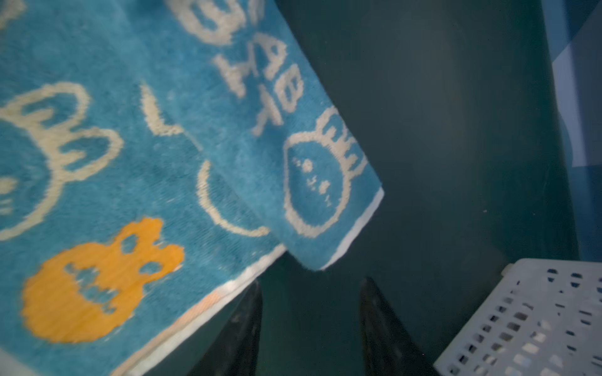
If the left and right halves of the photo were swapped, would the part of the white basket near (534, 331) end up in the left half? Yes
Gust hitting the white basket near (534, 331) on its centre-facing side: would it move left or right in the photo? Right
